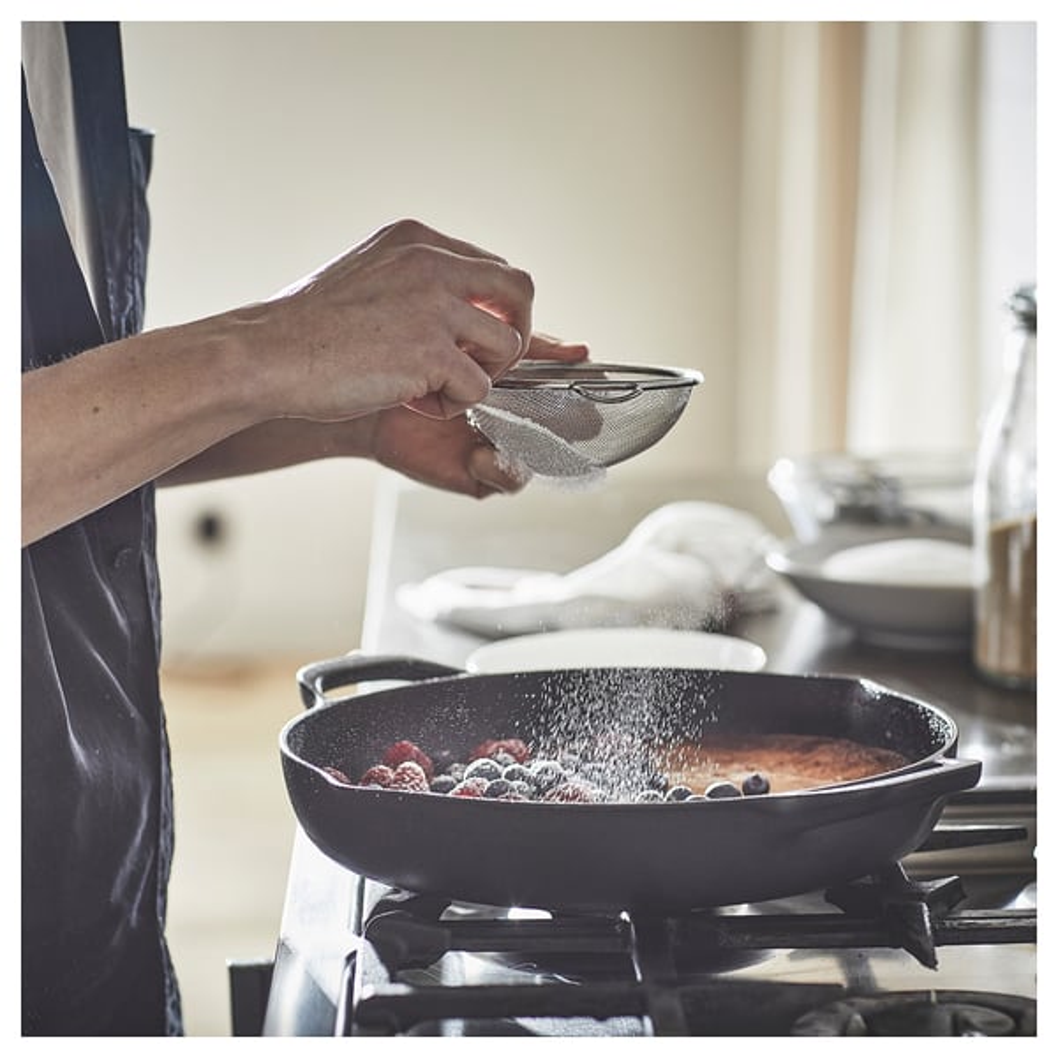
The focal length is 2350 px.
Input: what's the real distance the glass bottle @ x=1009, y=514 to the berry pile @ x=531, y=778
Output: My estimate is 16.9 inches.
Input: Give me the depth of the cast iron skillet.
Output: 37.6 inches.
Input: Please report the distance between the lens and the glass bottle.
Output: Estimated at 53.3 inches.
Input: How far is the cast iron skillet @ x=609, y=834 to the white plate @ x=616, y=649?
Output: About 17.6 inches.
